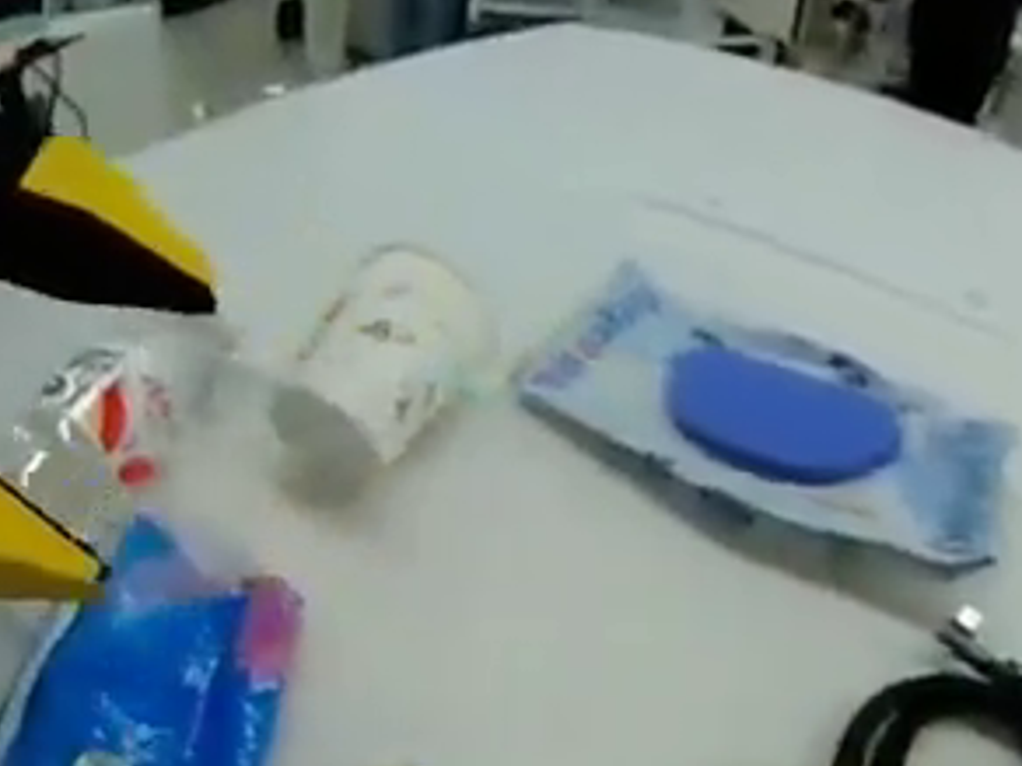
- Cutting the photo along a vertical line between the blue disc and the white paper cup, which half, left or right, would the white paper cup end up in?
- Left.
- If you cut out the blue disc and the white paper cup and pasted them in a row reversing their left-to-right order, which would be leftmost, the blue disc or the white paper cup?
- The blue disc.
